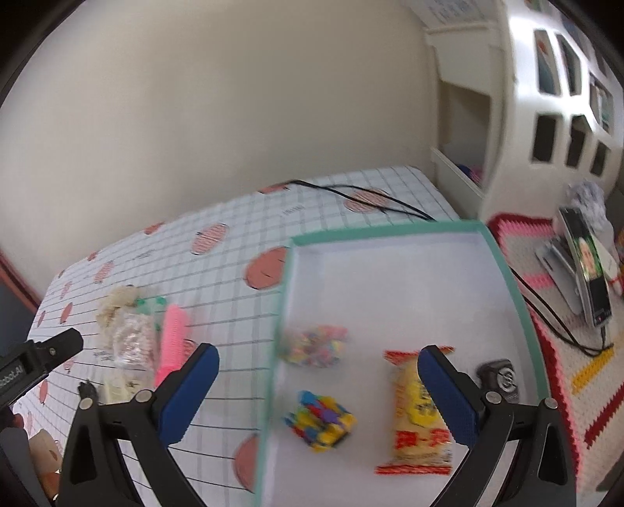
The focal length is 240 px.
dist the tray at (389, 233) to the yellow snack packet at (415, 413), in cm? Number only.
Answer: 19
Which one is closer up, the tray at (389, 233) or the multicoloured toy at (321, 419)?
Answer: multicoloured toy
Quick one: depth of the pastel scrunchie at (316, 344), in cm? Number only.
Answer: 18
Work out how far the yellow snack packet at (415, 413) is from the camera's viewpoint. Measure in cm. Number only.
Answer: 13
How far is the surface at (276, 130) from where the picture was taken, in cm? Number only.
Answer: 41
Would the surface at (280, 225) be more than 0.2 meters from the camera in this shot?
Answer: Yes.
